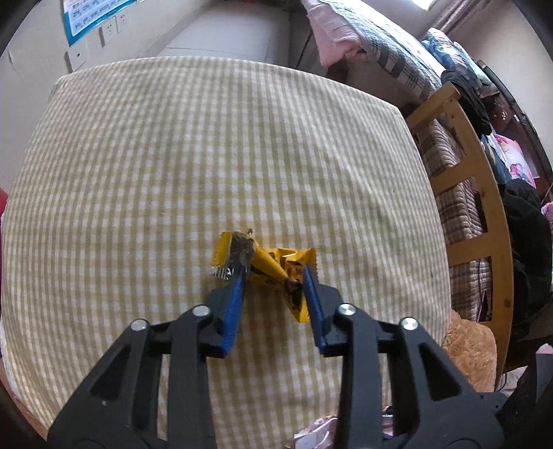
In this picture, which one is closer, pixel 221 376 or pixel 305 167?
pixel 221 376

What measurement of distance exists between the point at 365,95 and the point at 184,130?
10.34 inches

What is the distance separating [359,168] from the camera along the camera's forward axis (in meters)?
0.208

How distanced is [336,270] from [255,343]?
0.275ft

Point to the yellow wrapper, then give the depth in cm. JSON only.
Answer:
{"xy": [273, 264], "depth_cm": 11.8}

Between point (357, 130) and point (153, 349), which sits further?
point (357, 130)

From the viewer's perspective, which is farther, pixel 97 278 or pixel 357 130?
pixel 357 130

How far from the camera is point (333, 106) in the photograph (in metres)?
0.228

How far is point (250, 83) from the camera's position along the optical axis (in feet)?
0.658

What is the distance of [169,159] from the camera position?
149 millimetres

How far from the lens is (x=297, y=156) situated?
0.184 metres

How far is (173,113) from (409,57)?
0.596 m

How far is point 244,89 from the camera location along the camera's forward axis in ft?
0.640

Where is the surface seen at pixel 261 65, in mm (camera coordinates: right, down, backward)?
(-17, -192, -218)

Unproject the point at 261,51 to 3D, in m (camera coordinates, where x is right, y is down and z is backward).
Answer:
(-0.078, -0.945, -0.948)

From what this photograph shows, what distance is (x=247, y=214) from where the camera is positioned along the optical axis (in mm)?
154

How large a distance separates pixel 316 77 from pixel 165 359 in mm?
342

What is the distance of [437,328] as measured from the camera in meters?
0.177
